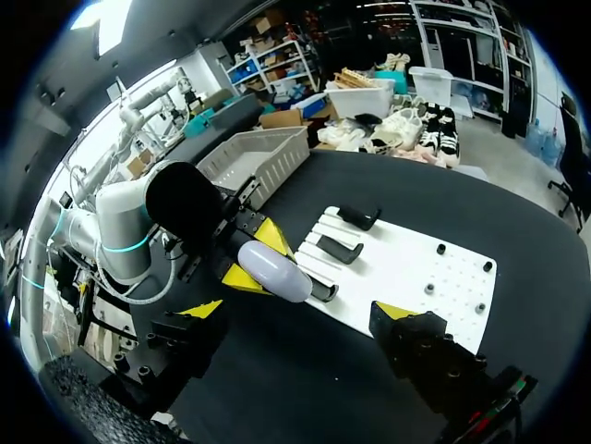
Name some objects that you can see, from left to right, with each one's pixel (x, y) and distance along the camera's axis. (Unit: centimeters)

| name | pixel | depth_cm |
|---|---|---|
| cardboard box | [256, 84] | 342.5 |
| gray plastic crate | [271, 155] | 38.1 |
| cardboard box | [274, 75] | 289.8 |
| cardboard box | [287, 118] | 138.5 |
| white plastic bin | [377, 101] | 86.1 |
| white pegboard | [397, 265] | 23.1 |
| black and white sneaker | [428, 142] | 63.2 |
| black and white sneaker | [433, 112] | 74.2 |
| black and white sneaker | [449, 148] | 56.8 |

